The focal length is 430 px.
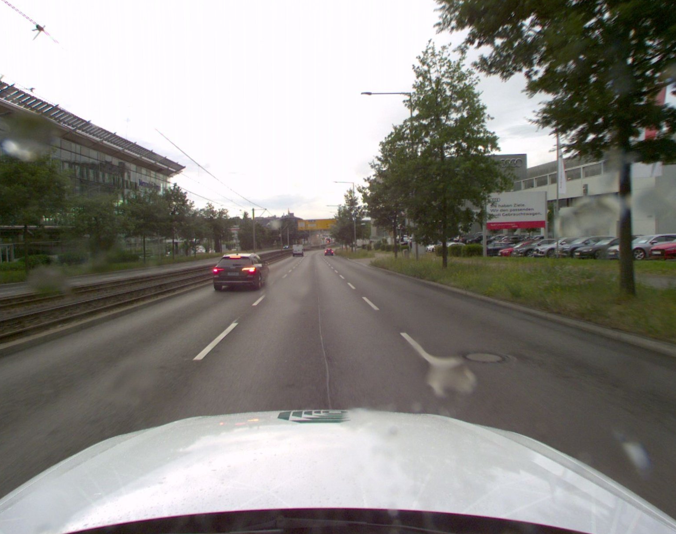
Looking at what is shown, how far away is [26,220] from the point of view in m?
29.4

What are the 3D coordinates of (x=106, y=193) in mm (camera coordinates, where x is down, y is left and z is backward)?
(-7927, 25242, -44481)

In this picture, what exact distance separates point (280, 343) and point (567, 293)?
682 cm

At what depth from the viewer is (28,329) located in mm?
8232

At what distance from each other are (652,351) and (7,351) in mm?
9454

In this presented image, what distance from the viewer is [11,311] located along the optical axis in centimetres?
1153

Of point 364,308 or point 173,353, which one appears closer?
point 173,353

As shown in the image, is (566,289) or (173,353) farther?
(566,289)

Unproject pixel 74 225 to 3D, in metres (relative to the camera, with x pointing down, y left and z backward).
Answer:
(-4.06, 25.90, -40.07)

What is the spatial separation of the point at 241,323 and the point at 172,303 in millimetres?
4434

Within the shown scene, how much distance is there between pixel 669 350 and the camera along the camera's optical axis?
629 centimetres

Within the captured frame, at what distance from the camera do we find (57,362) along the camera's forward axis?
5.71m

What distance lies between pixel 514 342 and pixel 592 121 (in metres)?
4.53

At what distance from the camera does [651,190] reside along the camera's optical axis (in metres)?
60.0

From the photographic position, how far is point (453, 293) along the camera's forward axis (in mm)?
14510

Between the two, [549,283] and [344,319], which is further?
[549,283]

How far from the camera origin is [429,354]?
632cm

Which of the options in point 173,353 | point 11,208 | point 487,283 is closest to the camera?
point 173,353

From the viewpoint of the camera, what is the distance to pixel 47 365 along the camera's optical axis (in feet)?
18.3

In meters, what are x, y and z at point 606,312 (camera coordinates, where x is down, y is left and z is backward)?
(0.80, -4.90, -8.32)

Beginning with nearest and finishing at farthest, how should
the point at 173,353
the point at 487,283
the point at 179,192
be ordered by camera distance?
the point at 173,353 → the point at 487,283 → the point at 179,192

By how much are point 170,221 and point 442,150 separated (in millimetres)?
53206

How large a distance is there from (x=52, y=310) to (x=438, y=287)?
12905mm
